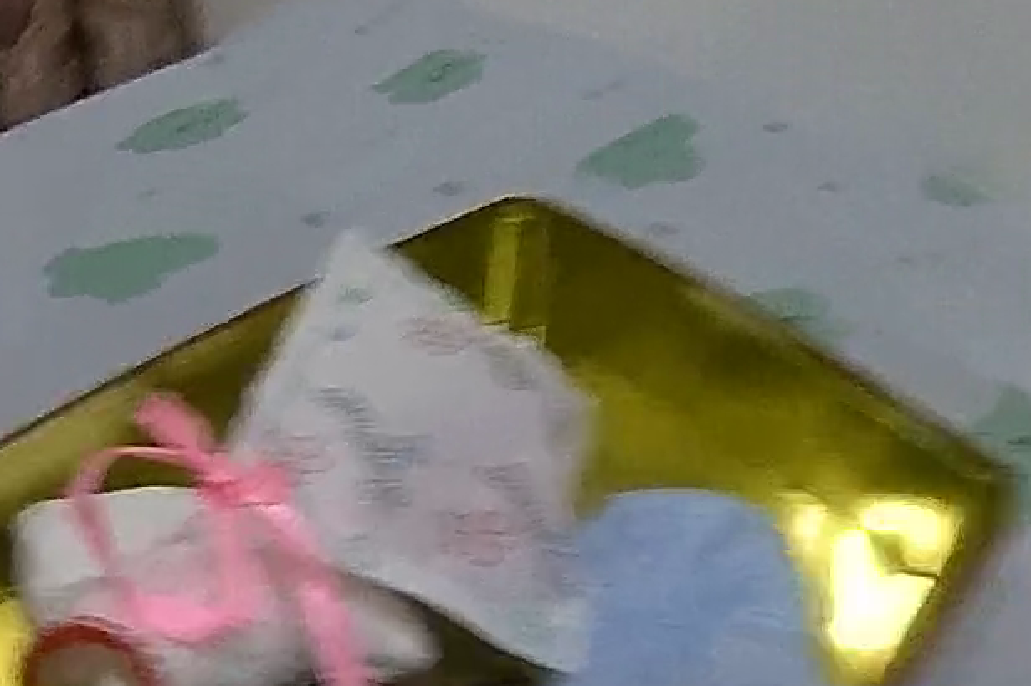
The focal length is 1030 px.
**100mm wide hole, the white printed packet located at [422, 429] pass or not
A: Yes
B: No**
A: Yes

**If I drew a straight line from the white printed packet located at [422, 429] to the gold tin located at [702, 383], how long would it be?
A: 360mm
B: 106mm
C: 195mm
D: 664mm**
B: 106mm

